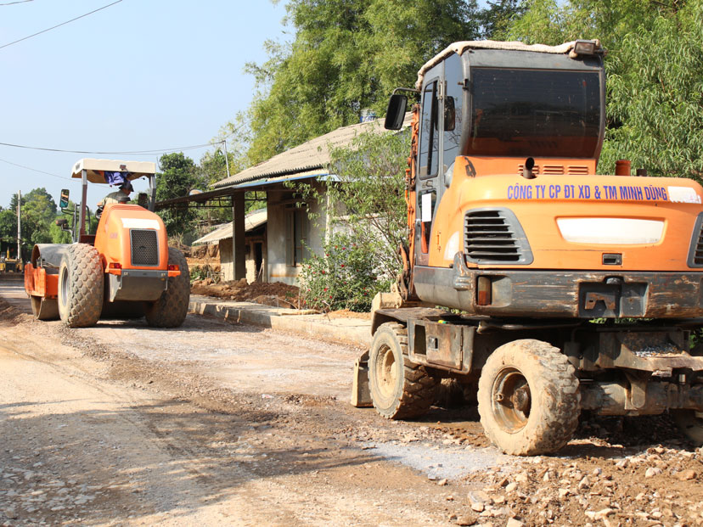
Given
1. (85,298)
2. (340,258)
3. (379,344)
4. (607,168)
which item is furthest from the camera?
(340,258)

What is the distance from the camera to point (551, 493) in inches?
176

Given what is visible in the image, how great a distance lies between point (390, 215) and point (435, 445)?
857 cm

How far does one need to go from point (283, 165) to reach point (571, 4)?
8.94 m

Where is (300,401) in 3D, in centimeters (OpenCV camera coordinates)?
(-50, 134, 743)

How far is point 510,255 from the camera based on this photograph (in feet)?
17.2

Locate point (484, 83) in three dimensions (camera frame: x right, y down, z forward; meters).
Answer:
(1.02, -1.38, 5.90)

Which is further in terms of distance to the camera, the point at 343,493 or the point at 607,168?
the point at 607,168

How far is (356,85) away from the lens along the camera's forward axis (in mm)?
31119

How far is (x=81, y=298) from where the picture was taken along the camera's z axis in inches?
510

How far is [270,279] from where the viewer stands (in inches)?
930

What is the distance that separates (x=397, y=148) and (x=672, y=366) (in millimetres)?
8969

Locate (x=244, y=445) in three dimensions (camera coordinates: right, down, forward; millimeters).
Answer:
(-802, 1363, 5731)

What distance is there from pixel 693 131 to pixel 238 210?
666 inches

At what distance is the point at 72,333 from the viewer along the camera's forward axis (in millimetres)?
12816

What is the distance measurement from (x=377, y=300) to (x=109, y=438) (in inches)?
111

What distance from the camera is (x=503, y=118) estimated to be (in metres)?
5.92

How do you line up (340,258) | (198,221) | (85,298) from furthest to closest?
(198,221) > (340,258) > (85,298)

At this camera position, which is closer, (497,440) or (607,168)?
(497,440)

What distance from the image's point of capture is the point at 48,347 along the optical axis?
11466 mm

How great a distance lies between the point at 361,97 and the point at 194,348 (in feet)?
72.7

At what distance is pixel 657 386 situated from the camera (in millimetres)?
5293

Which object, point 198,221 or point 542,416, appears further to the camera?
point 198,221
